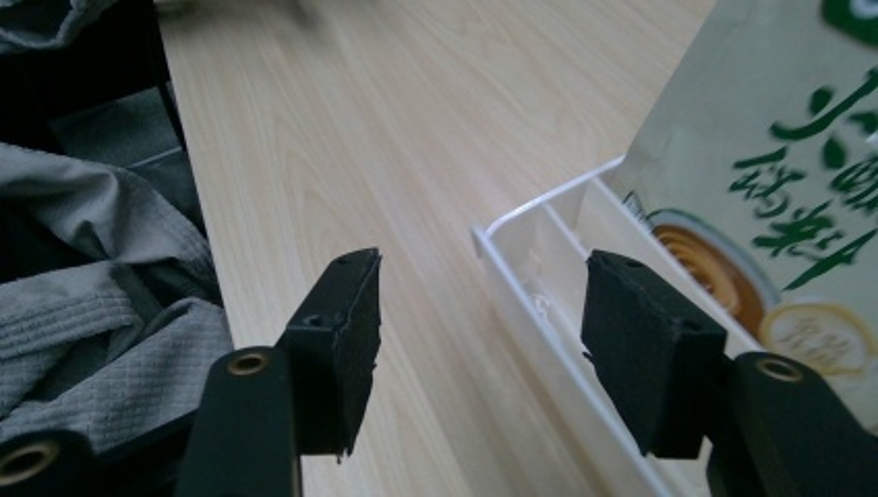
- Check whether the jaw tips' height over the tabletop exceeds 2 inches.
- yes
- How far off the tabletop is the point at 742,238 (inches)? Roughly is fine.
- roughly 3 inches
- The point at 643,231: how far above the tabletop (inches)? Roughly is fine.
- roughly 2 inches
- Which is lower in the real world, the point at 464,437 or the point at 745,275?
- the point at 464,437
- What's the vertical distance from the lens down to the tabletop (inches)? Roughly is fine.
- roughly 9 inches
